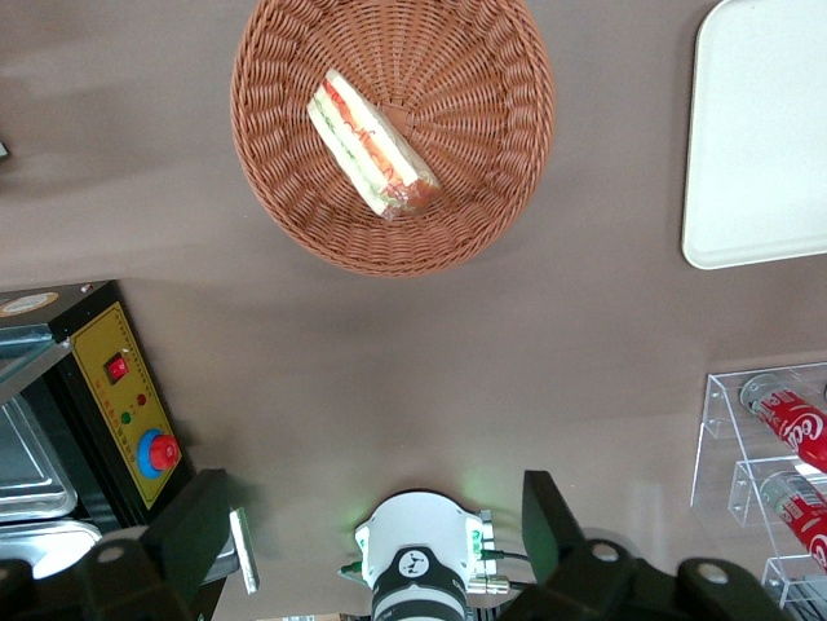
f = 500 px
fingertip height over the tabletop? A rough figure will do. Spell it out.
Four hundred fifteen millimetres

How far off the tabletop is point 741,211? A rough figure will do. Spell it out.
Zero millimetres

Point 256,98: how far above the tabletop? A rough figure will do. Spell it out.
Forty millimetres

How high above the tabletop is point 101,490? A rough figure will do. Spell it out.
One hundred thirty-seven millimetres

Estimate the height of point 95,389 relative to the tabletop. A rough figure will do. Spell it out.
One hundred five millimetres

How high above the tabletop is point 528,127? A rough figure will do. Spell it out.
Thirty-nine millimetres

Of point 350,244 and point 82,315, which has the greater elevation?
Point 82,315

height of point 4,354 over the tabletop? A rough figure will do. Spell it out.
One hundred twenty-three millimetres

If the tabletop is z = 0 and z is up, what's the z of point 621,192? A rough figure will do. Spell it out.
Zero millimetres

